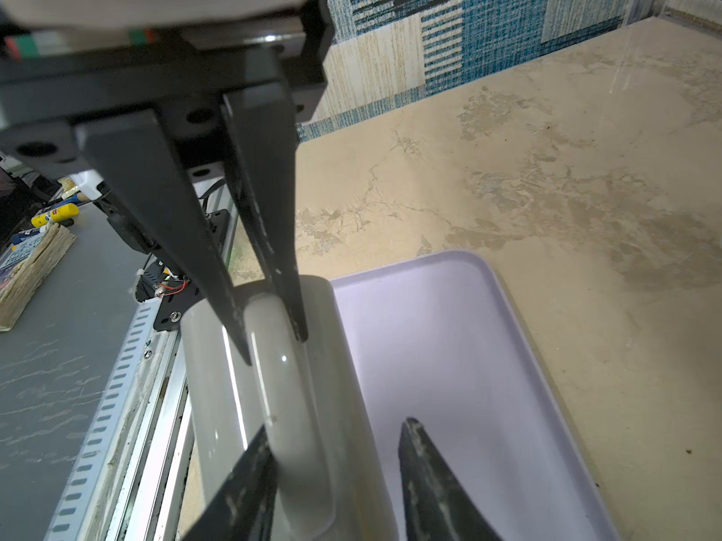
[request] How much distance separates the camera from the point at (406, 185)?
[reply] 42.4 cm
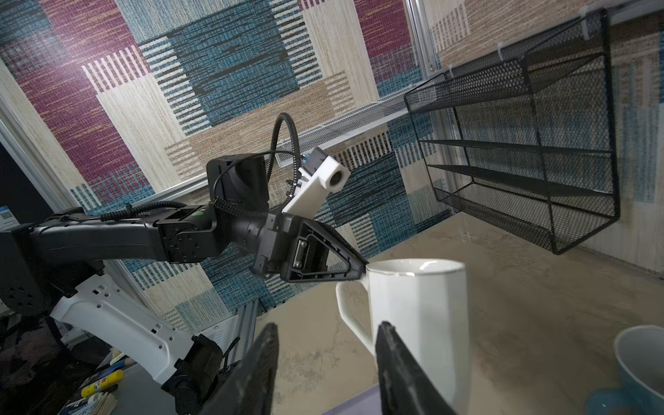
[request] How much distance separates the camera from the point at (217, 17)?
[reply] 57.0 cm
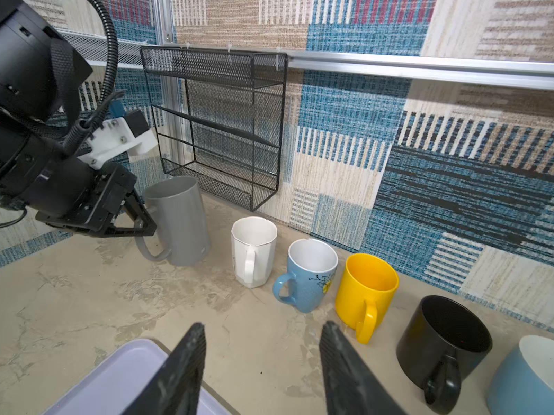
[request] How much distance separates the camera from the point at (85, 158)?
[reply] 23.1 cm
